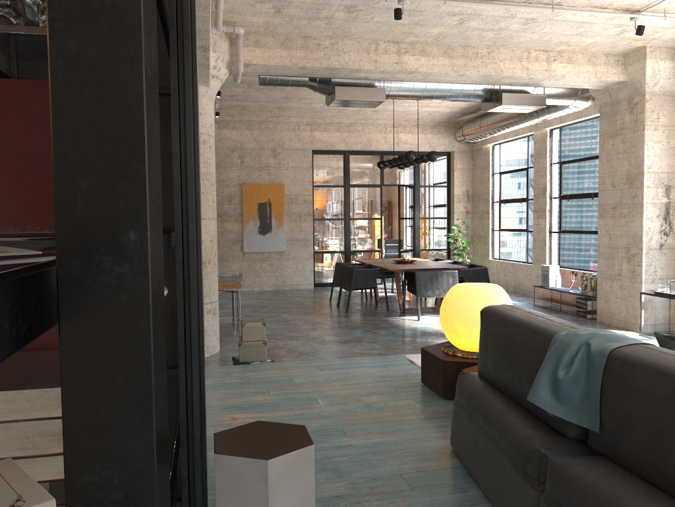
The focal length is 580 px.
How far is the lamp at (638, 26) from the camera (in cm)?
612.5
